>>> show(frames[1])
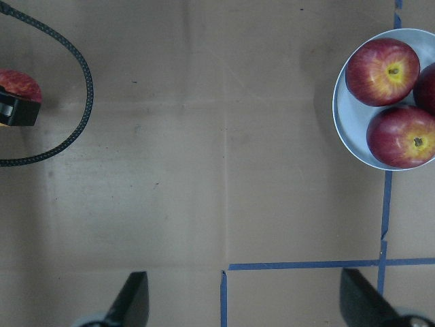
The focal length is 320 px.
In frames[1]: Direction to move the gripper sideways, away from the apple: left.
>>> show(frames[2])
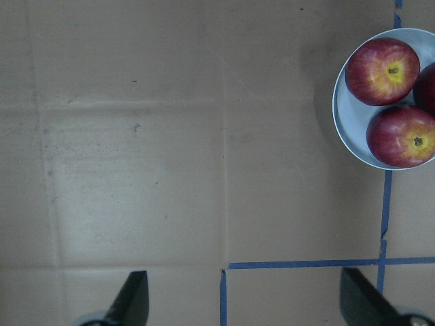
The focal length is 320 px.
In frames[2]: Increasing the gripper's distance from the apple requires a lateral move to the left.
